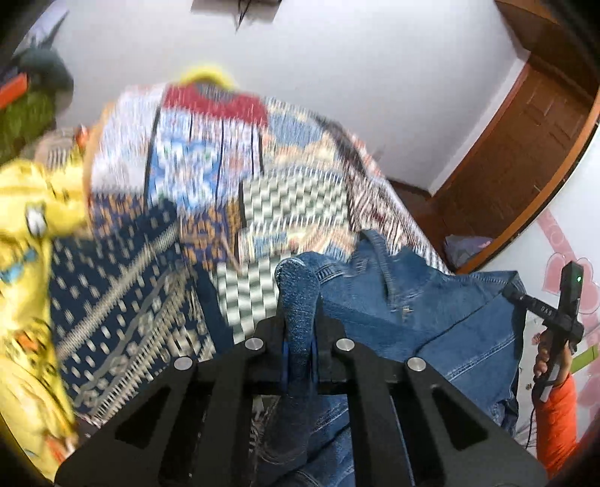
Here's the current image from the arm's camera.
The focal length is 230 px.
1. By how much does the camera's distance to the spot at (215, 227) exceed its distance to the navy patterned cloth at (124, 299) in cm?
approx. 13.2cm
2. If I drew a straight line from the navy patterned cloth at (124, 299) to the patchwork bedspread at (293, 202), how long would it be in cm?
approx. 27.7cm
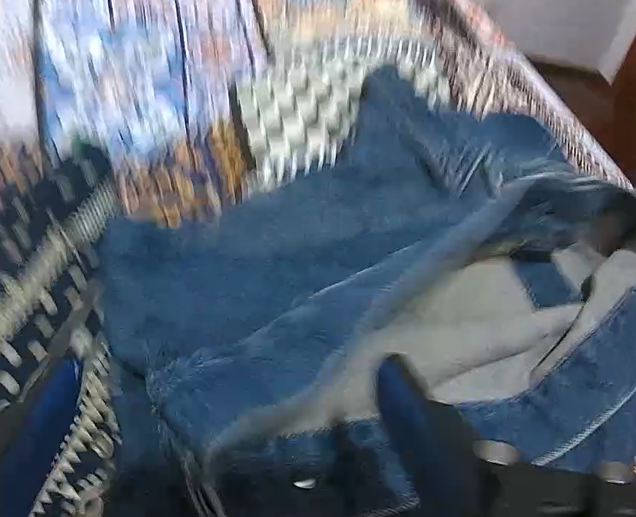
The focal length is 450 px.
3. If I drew a straight line from the patchwork bedspread at (147, 63) to the spot at (586, 38), how long would it be in cm?
approx. 206.4cm
